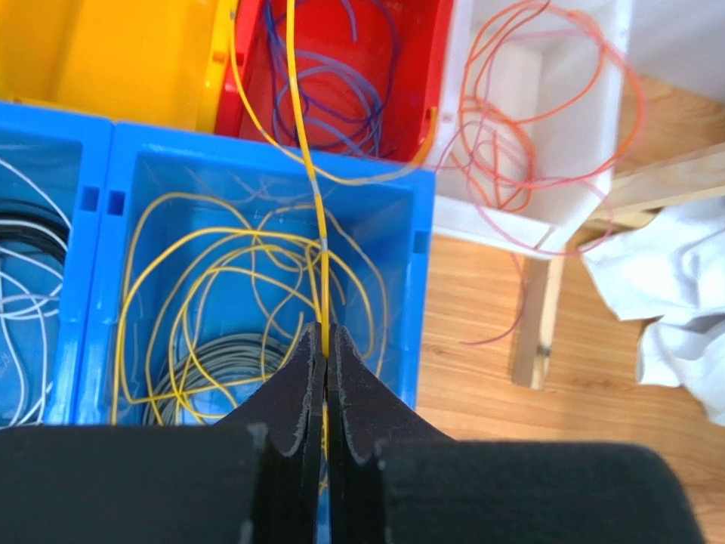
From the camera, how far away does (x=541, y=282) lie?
0.369m

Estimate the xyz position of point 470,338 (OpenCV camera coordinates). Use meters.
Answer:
(0.079, 0.049, 0.369)

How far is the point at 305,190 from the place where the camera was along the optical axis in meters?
0.251

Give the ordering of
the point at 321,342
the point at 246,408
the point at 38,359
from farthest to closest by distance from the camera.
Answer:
the point at 38,359
the point at 321,342
the point at 246,408

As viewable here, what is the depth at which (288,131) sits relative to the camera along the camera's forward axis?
33.3 cm

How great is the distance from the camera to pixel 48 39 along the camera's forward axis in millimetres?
283

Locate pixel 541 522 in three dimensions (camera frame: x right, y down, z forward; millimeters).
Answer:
(11, 15, 30)

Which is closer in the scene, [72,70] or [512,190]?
[72,70]

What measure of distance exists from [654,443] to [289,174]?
372 millimetres

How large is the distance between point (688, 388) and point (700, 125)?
22.5 centimetres

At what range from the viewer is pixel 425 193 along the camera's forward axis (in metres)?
0.245

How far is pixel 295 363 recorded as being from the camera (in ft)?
0.351

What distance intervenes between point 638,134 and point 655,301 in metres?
0.140

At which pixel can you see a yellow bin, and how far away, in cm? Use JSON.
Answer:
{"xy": [100, 51], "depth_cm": 30.8}

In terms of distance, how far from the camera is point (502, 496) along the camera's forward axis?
3.1cm

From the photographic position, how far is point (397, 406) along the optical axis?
86 mm

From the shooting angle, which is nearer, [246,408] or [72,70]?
[246,408]

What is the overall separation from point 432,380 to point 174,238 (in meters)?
0.204
